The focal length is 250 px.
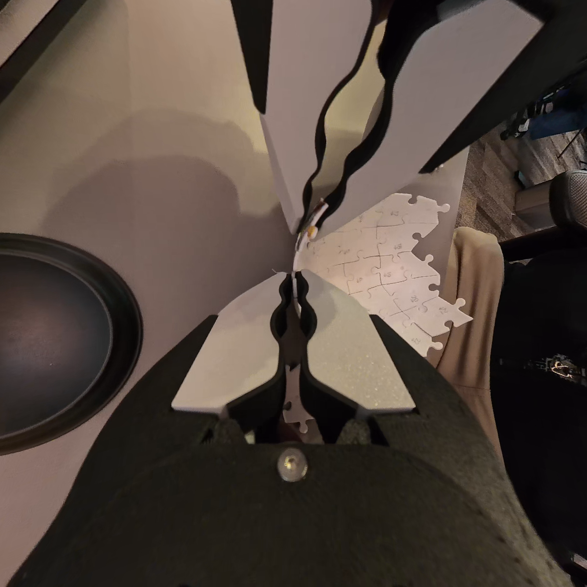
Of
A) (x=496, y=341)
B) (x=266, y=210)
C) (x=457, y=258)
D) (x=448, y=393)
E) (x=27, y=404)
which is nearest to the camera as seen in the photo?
(x=448, y=393)

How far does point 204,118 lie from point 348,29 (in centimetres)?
11.9

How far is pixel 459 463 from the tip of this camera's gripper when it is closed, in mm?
107

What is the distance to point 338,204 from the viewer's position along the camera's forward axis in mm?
106

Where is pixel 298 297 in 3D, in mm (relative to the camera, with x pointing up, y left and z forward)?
(-2, -3, 121)

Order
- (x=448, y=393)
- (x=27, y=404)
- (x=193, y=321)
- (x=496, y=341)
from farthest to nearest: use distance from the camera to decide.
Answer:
(x=496, y=341), (x=193, y=321), (x=27, y=404), (x=448, y=393)

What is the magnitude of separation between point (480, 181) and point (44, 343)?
234.7cm

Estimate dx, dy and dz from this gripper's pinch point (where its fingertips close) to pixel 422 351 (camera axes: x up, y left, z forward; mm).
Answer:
(-50, -90, 28)

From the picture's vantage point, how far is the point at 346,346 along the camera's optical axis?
0.080 meters

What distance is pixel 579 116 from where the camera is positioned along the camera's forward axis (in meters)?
1.766

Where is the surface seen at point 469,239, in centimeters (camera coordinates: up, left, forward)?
(7.5, -24.7, 34.6)

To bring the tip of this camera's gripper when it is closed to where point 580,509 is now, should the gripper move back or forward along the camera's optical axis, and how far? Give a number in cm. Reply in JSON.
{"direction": "forward", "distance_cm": 8.6}

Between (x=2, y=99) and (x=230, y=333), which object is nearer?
(x=230, y=333)

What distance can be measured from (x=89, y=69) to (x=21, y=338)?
135 mm

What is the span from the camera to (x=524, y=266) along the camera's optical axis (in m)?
0.345

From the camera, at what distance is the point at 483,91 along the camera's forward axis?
0.221ft

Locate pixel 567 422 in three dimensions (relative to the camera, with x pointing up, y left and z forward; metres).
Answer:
(-0.121, -0.256, 0.231)

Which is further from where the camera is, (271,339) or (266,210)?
(266,210)

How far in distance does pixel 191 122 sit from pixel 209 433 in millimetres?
168

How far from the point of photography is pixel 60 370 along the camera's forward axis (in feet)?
0.335

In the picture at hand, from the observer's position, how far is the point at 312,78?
0.072 meters

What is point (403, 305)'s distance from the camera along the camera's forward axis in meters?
0.180

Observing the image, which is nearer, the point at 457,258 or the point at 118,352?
the point at 118,352

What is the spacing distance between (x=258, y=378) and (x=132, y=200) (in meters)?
0.121

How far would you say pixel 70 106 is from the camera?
0.120 metres

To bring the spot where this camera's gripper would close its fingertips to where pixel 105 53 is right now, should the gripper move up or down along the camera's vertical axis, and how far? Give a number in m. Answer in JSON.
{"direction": "up", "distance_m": 0.115}

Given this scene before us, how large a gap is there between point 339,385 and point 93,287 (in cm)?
11.4
